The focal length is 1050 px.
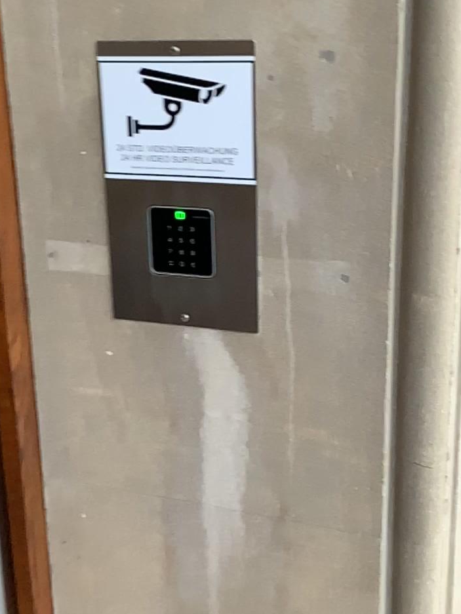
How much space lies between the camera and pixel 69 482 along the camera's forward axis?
4.84 ft

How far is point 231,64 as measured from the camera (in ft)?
3.92

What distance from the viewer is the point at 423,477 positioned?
4.18 feet

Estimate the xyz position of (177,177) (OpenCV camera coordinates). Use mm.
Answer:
(-64, -156, 1261)

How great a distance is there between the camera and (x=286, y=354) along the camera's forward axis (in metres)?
1.29

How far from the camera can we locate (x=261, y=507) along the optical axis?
137cm

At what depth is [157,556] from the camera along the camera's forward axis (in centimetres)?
146

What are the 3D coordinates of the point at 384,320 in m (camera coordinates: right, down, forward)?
(0.18, 0.02, 1.23)

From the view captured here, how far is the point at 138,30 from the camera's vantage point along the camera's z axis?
48.3 inches

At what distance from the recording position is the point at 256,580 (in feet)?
4.62

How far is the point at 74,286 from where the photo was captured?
1368 millimetres
